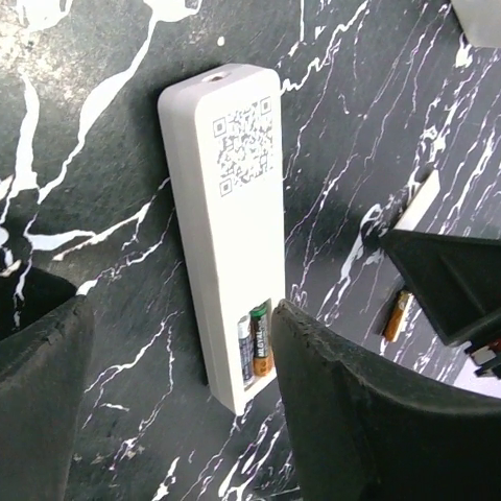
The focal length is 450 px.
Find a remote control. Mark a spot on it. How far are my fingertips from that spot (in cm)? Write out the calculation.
Where the fingertips would meet: at (179, 308), depth ≈ 14.9 cm
Remote control: at (227, 209), depth ≈ 14.6 cm
Forward = object depth − fingertip depth = 14.6 − 14.9 = -0.3 cm
Right of the fingertips ≈ 1.5 cm
Down from the fingertips ≈ -3.2 cm
Total distance = √(forward² + right² + down²) = √((-0.3)² + 1.5² + (-3.2)²) = 3.5 cm
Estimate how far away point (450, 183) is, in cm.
32.9
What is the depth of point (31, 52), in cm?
10.9
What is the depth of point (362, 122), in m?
0.219
